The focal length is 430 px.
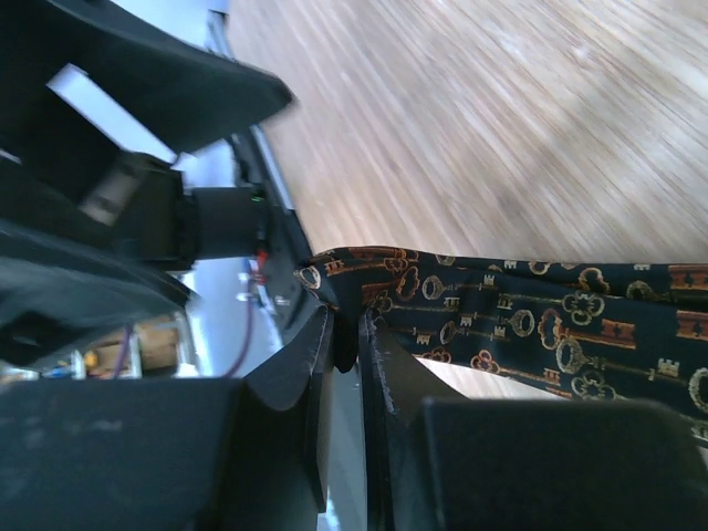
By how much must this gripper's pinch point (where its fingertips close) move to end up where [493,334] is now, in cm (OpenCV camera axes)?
(5.1, 0.7, 0.3)

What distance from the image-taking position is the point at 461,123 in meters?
0.179

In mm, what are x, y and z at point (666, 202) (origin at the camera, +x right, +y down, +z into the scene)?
(83, -17, 115)

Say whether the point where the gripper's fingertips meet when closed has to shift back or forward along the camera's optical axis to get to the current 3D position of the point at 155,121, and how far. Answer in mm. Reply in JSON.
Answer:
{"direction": "forward", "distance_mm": 27}

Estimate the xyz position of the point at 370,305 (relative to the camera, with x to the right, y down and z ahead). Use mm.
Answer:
(5, 13, 139)

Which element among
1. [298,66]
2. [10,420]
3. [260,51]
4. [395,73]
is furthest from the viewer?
[260,51]

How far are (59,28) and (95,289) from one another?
0.344ft

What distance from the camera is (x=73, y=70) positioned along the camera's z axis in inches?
6.56

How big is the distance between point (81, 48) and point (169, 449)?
6.99 inches

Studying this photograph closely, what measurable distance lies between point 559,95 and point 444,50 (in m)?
0.065

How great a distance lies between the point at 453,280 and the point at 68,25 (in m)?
0.161

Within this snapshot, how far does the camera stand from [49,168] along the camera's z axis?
0.168 metres

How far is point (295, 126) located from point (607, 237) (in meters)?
0.257

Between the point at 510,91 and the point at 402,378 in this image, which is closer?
the point at 402,378

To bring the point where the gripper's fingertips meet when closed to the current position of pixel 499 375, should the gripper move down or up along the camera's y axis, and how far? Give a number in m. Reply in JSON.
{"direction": "down", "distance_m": 0.022}

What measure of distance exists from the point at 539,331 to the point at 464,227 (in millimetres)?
59

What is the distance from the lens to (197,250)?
347mm

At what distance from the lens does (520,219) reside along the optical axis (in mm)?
158

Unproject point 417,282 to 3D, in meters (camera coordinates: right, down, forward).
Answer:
(0.022, 0.006, 0.152)

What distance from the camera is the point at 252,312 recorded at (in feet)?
1.541

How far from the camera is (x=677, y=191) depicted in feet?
0.369

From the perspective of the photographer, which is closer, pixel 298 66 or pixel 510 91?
pixel 510 91

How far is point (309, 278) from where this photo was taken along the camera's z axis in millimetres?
135

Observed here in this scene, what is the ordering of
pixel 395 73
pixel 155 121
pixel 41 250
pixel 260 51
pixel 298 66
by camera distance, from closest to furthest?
1. pixel 41 250
2. pixel 155 121
3. pixel 395 73
4. pixel 298 66
5. pixel 260 51

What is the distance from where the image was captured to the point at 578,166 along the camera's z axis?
0.136m

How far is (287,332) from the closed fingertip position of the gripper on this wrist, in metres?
0.235

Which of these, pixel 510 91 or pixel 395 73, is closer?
pixel 510 91
